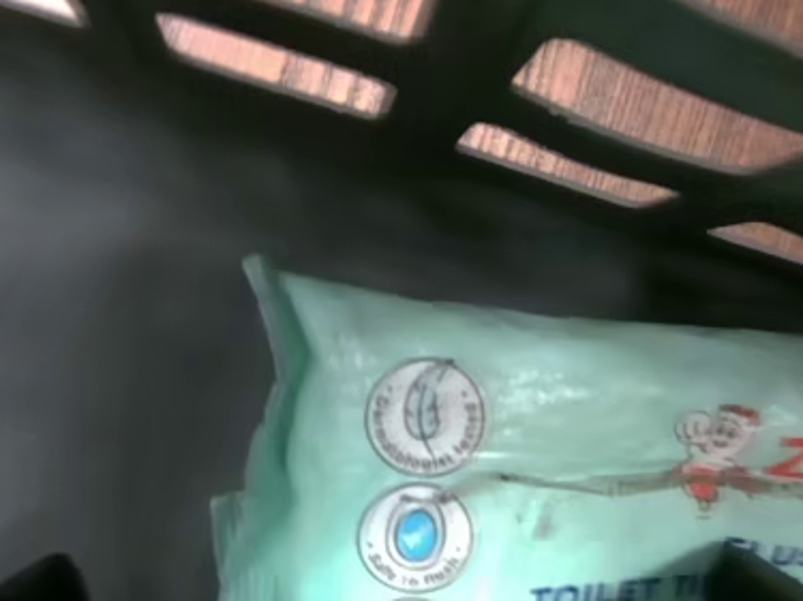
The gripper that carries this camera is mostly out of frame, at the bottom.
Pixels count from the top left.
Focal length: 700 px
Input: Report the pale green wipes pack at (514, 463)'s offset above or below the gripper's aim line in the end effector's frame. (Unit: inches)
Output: up: 0.7in
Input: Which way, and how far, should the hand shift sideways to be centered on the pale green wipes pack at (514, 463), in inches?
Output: right: 0.6in
